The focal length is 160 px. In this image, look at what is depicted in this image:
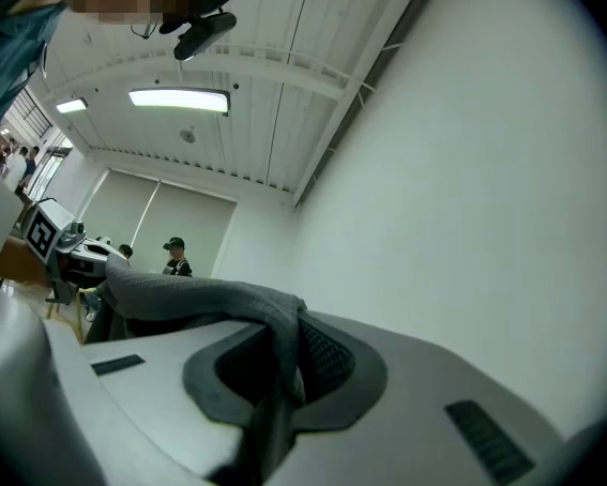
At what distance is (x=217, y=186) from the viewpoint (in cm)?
251.5

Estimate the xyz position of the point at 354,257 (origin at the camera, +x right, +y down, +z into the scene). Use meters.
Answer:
(0.279, 0.080, 0.865)

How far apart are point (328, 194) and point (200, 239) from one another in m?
2.144

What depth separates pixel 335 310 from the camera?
91.7 centimetres

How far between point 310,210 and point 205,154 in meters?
1.894

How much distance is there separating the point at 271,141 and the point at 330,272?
66.29 inches

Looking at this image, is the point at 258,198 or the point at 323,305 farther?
the point at 258,198

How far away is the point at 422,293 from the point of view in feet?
1.430

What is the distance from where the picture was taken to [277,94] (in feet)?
3.857

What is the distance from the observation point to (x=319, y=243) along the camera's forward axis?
1.458m

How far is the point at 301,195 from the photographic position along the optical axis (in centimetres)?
239.8

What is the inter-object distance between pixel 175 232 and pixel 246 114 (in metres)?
2.187

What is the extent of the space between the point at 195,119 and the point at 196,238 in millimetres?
1784

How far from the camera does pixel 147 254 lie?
206.4 cm

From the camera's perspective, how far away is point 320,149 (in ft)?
5.037

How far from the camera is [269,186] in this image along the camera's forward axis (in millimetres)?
2698

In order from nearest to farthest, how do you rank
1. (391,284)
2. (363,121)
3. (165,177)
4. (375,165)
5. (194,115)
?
(391,284), (375,165), (363,121), (194,115), (165,177)

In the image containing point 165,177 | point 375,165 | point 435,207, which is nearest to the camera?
point 435,207

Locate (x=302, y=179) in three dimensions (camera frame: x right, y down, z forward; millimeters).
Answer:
(-8, -853, 2072)

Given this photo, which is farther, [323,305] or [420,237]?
[323,305]

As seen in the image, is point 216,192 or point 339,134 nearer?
point 339,134

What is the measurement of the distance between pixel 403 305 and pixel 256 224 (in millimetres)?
2406

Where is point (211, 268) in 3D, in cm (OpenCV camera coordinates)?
(-144.1, 41.0, 231.0)
